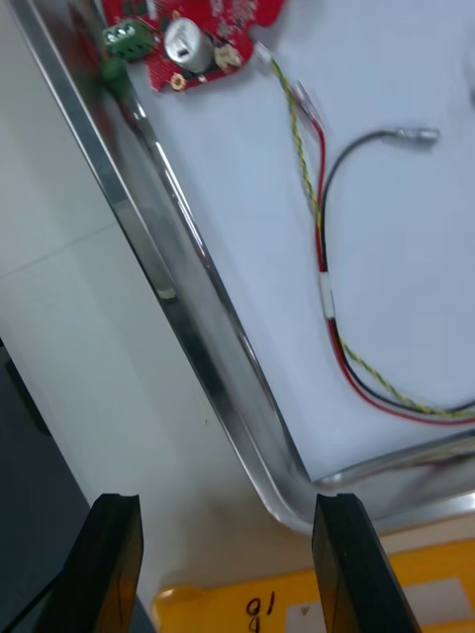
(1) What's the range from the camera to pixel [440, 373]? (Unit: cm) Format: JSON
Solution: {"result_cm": 19.3}
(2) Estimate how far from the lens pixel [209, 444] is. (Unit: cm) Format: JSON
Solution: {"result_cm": 23.1}
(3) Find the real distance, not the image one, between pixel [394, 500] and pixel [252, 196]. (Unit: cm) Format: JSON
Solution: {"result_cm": 16.7}
